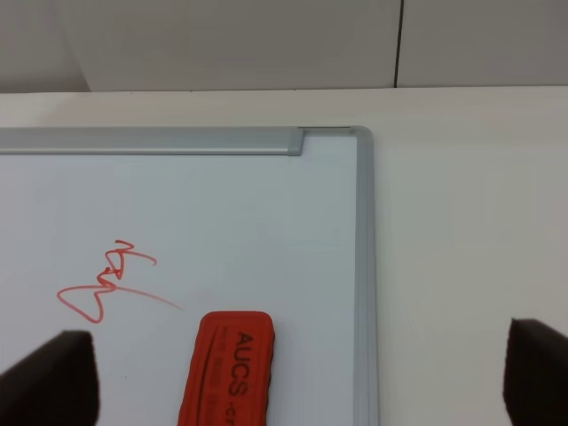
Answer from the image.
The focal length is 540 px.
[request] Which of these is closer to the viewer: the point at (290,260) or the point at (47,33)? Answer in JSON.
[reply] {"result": "point at (290,260)"}
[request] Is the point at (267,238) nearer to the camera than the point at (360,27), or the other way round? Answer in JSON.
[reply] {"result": "point at (267,238)"}
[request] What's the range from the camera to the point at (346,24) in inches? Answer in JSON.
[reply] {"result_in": 24.3}
